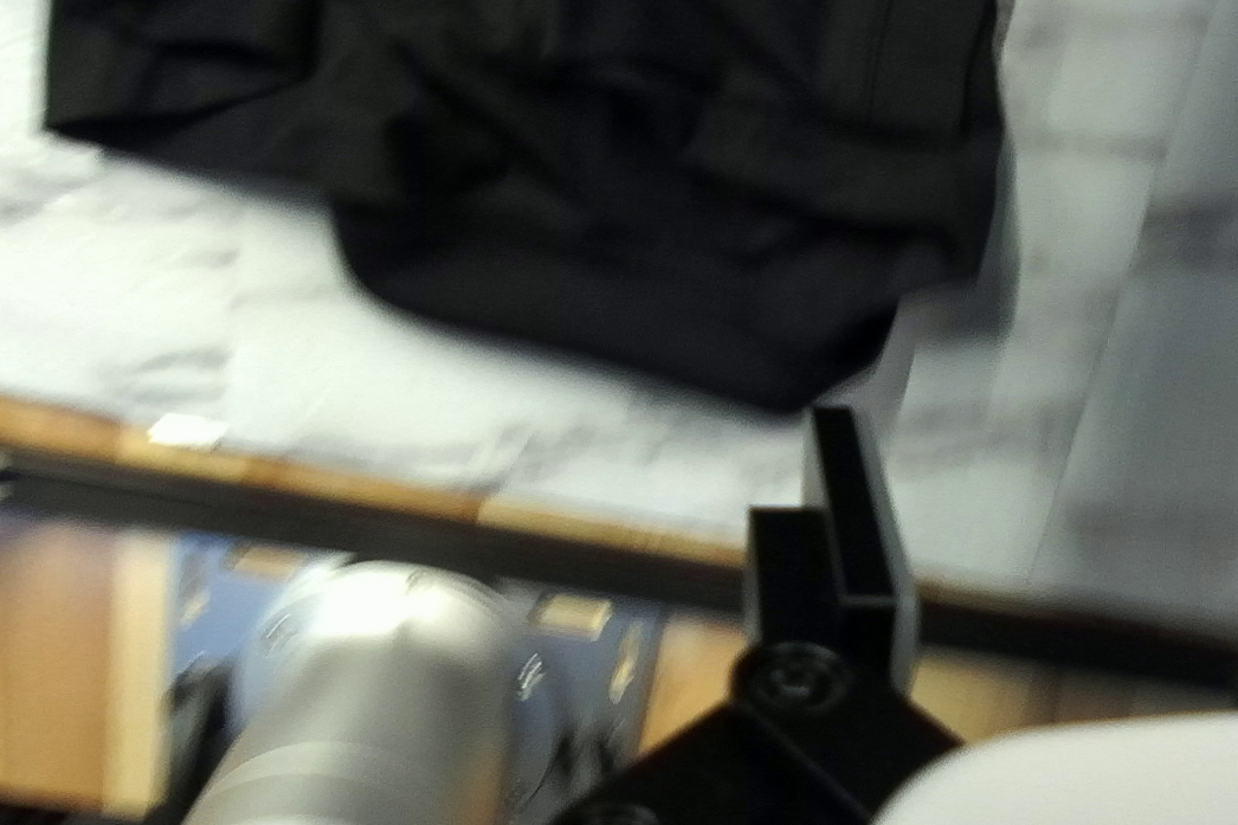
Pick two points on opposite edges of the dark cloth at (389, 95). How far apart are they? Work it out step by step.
True span ≈ 30.2 cm
Opposite edges: (47, 95), (995, 95)
Span in the image = 995 - 47 = 948 px
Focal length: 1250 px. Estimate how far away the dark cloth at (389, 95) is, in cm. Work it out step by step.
Distance = focal length * true span / span in the image = 1250 * 30.2 / 948 = 39.8 cm
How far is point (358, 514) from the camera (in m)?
0.47
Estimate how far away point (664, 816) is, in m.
0.10
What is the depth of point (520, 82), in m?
0.40
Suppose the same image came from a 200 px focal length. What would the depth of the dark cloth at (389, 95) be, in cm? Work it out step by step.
Distance = focal length * true span / span in the image = 200 * 30.2 / 948 = 6.4 cm
